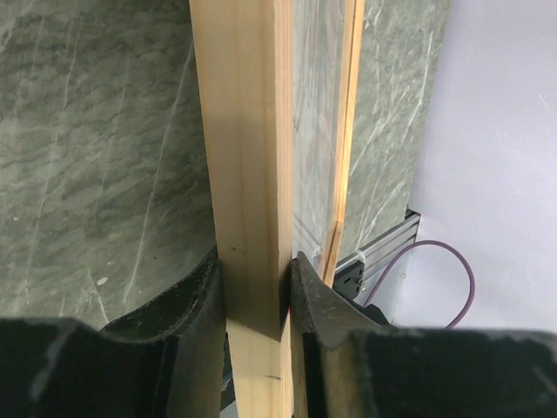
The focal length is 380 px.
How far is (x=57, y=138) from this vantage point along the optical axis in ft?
0.768

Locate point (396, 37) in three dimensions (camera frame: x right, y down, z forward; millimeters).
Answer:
(143, -207, 453)

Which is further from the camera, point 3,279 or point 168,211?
point 168,211

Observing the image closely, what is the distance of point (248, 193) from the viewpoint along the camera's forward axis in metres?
0.109

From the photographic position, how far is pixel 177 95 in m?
0.280

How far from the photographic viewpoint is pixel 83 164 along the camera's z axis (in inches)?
9.87

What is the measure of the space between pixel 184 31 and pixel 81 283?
200 mm

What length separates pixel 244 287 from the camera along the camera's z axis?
0.412 ft

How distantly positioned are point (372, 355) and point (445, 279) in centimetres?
75.7

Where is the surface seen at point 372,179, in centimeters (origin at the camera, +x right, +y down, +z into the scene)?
(13.6, -4.2, 54.0)

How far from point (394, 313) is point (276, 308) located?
0.760 meters

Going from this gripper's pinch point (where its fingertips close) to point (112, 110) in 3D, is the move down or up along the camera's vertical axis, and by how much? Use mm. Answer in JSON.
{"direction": "up", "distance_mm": 85}

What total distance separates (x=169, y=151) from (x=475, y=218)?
21.47 inches

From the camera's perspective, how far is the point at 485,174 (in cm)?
60.2

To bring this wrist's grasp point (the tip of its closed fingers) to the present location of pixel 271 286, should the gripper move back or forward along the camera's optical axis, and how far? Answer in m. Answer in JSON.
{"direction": "back", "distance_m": 0.027}

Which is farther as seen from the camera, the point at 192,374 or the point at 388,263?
the point at 388,263

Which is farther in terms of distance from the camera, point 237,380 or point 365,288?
point 365,288

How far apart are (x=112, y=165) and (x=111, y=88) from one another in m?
0.053

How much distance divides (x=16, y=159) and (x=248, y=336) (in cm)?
18.6

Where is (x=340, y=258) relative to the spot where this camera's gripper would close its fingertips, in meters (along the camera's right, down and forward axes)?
(0.099, 0.055, 0.409)

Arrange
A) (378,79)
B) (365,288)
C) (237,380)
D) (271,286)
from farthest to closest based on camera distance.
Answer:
(365,288) → (378,79) → (237,380) → (271,286)

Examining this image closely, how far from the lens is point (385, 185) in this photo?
57.2 centimetres

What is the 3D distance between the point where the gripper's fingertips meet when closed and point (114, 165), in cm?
16.8

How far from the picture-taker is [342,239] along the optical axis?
0.539m

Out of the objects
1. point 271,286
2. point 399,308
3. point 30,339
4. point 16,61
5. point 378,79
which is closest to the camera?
point 30,339

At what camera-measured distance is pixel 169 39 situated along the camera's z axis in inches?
10.27

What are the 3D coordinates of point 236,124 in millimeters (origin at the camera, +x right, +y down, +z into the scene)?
(-11, -22, 101)
